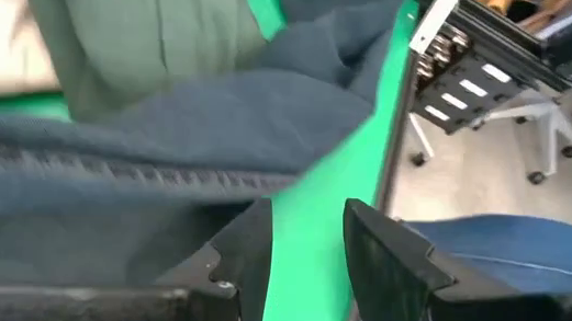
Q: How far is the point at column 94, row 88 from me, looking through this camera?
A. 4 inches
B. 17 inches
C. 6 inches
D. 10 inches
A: D
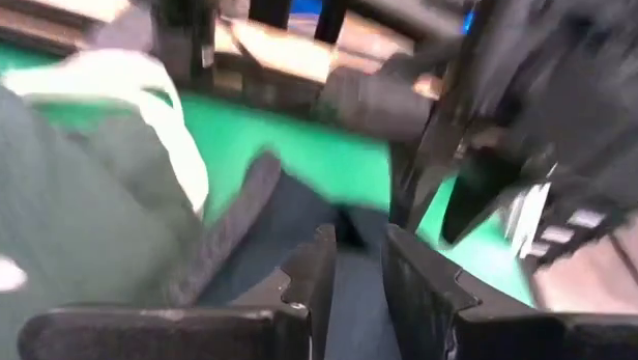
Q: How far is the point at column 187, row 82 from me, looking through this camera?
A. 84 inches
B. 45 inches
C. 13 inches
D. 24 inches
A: C
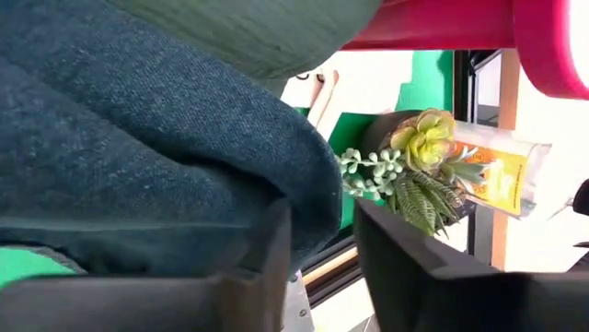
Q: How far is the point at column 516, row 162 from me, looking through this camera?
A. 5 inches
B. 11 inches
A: B
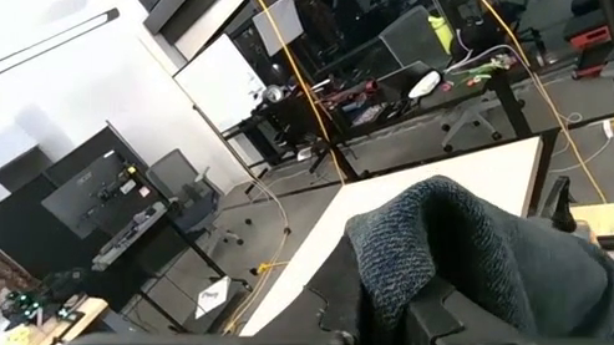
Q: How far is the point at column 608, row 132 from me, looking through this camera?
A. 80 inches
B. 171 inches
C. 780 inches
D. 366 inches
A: A
